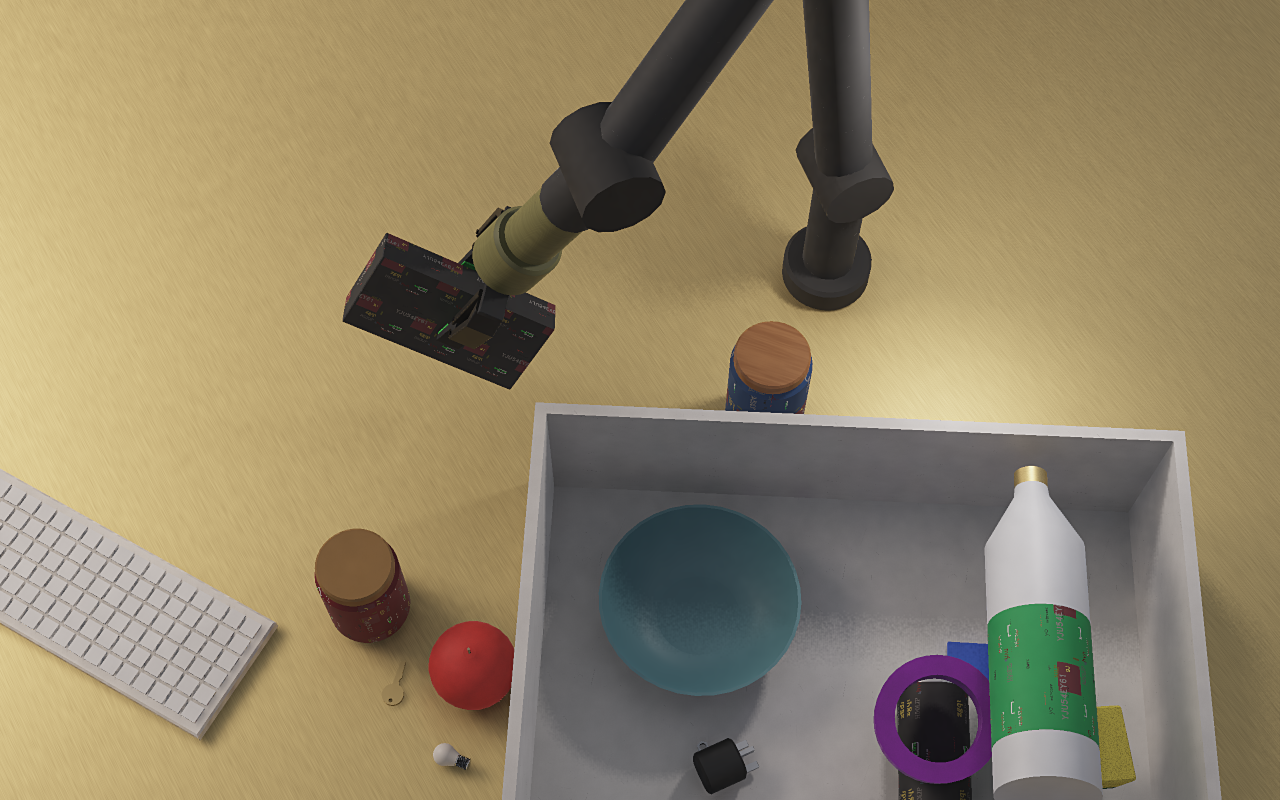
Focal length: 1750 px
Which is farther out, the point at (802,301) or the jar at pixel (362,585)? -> the point at (802,301)
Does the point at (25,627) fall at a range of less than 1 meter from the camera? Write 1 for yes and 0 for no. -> 0
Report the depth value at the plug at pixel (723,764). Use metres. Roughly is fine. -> 1.6 meters
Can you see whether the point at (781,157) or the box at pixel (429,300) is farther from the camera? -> the point at (781,157)
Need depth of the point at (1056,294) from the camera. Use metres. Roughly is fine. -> 1.9 meters
